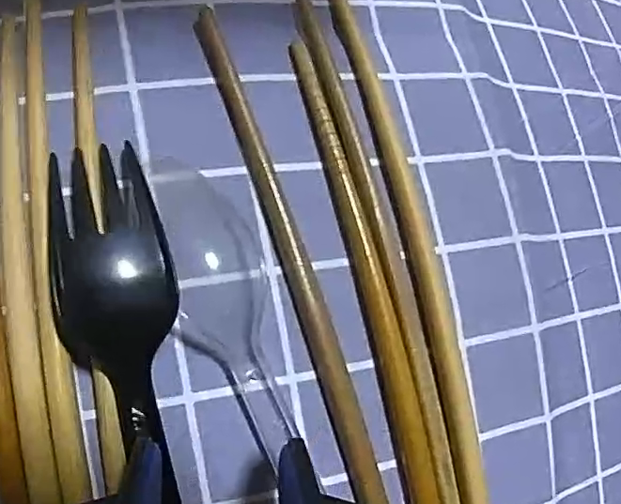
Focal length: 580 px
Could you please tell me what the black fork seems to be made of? The black fork seems to be made of plastic.
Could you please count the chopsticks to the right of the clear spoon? There are four chopsticks to the right of the clear spoon.
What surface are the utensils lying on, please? A bluish checked cloth with white lines
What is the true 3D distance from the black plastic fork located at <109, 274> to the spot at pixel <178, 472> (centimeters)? The distance is about 5.0 centimetres.
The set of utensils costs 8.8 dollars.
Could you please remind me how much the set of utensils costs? 8.8 dollars
